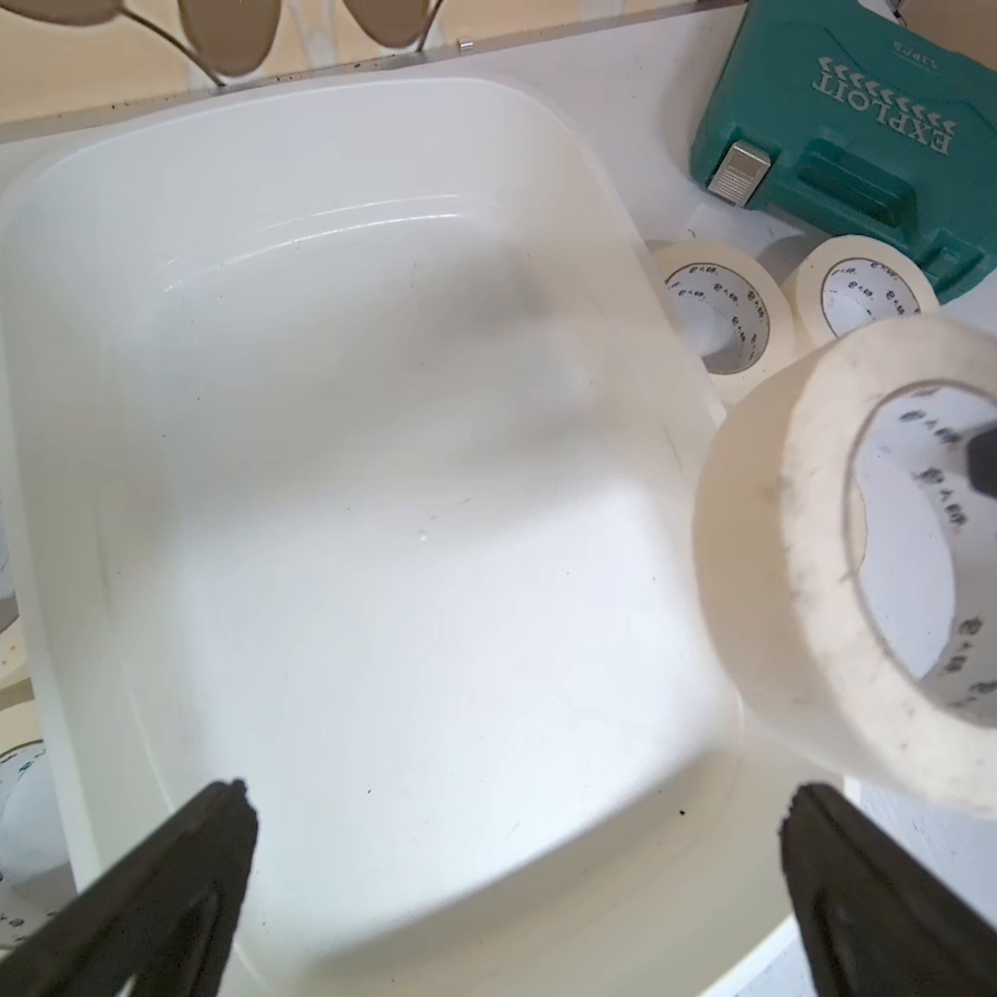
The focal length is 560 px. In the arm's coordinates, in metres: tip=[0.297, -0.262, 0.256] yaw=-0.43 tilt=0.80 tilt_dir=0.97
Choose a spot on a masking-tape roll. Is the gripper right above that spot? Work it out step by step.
Masking-tape roll: pixel (991, 735)
Going straight down, the gripper lands at: (450, 727)
Error right in the picture ≈ 0.116 m
Error up in the picture ≈ 0.009 m
Picture right, in the arm's axes = (cos(yaw), sin(yaw)) = (cos(-0.43), sin(-0.43)) = (0.909, -0.417)
Picture up, in the arm's axes = (-sin(yaw), cos(yaw)) = (0.417, 0.909)
Move = error right * picture right + error up * picture up = 0.116 * (0.909, -0.417) + 0.009 * (0.417, 0.909) = (0.109, -0.040) m
Goal = tip + move = (0.297, -0.262) + (0.109, -0.040) = (0.406, -0.302) m
Length of the move = sqrt(0.109^2 + (-0.040)^2) = 0.116 m
Lined up (within 0.02 m)? 0.116 >= 0.02, so no
